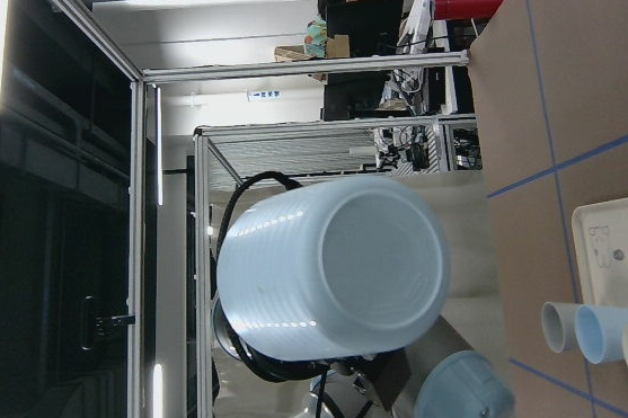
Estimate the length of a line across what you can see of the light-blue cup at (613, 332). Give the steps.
Physical size ≈ 6.9 cm
Opposite edges: (613, 307), (613, 361)
Apparent size = 361 - 307 = 54 px
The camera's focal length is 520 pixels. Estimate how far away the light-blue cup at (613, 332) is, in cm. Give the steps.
Depth = focal length × physical size / apparent size = 520 × 6.9 / 54 = 66.4 cm
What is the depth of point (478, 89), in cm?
136.9
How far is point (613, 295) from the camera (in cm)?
78.9
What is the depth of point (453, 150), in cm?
199.3
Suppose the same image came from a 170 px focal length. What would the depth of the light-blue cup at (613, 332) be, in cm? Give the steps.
Depth = focal length × physical size / apparent size = 170 × 6.9 / 54 = 21.7 cm
